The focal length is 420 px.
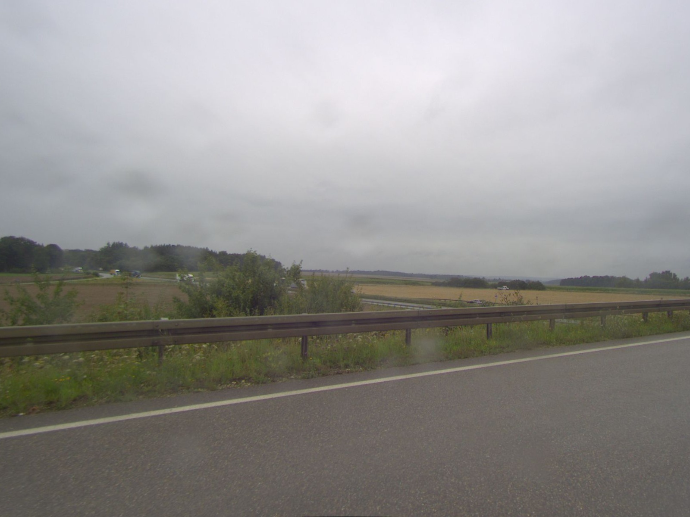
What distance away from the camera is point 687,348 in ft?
25.6

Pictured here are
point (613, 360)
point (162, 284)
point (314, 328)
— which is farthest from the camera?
point (162, 284)

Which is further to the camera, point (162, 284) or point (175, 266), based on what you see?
point (175, 266)

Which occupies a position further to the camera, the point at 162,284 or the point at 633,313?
the point at 633,313

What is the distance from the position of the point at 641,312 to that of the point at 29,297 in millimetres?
16060

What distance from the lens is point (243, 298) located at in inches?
454

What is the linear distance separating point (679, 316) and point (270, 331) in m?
11.1

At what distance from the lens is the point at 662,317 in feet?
37.4

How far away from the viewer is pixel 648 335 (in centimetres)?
895

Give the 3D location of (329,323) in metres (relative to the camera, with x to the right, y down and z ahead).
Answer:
(-0.24, 0.92, 6.23)

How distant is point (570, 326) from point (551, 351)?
2953 mm

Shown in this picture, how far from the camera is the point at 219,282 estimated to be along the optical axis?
11395 millimetres

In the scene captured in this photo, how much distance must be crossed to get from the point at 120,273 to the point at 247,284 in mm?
5926

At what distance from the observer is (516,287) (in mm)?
14802

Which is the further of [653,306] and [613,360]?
[653,306]

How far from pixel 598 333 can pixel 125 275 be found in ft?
30.9

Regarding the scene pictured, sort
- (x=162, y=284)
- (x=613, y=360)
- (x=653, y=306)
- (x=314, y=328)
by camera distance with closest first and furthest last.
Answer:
(x=314, y=328)
(x=613, y=360)
(x=162, y=284)
(x=653, y=306)

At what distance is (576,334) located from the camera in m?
8.89

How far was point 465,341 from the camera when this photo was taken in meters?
7.80

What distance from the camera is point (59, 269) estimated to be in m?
11.5

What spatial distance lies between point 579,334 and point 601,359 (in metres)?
2.33

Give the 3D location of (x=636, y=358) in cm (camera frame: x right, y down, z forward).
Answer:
(460, 152, 667)

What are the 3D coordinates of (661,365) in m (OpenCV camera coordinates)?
(4.66, 1.51, 6.22)
